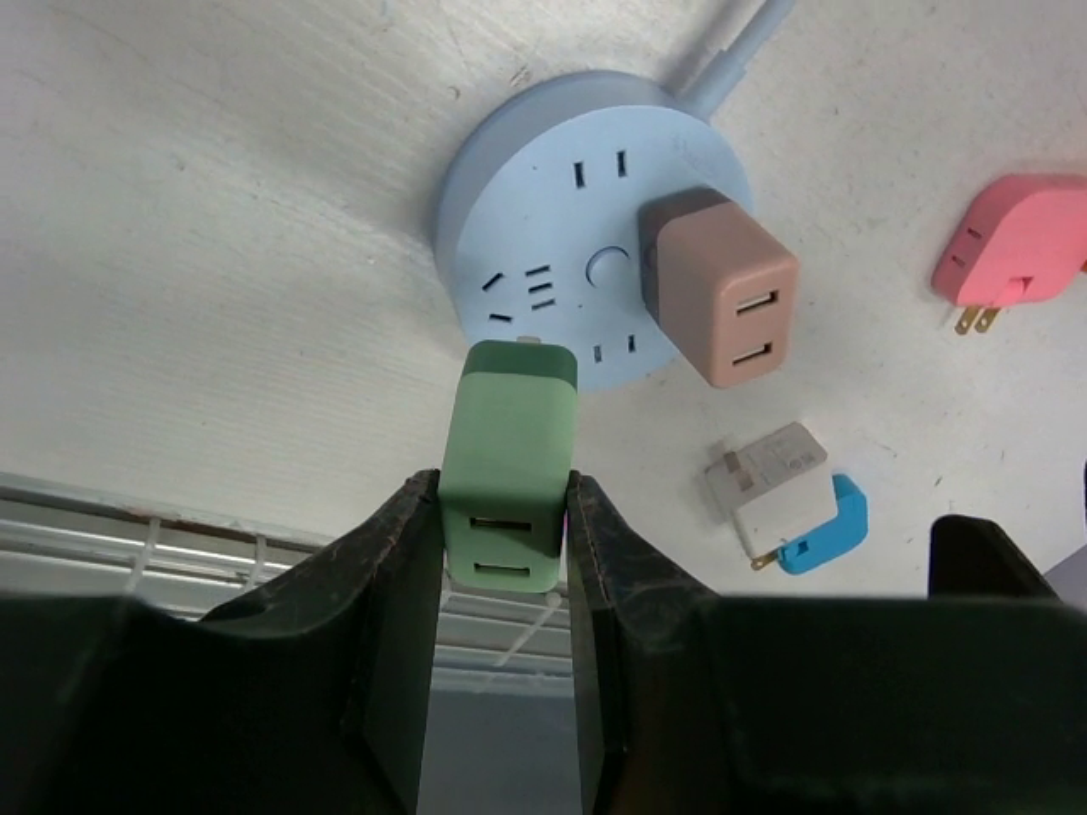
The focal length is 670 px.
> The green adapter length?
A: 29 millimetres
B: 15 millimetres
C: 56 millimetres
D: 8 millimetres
C
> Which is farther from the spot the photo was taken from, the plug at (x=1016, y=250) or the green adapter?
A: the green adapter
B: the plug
B
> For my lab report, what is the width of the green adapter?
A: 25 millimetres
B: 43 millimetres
A
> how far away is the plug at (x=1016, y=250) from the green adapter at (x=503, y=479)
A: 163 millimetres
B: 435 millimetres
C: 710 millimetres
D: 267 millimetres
D
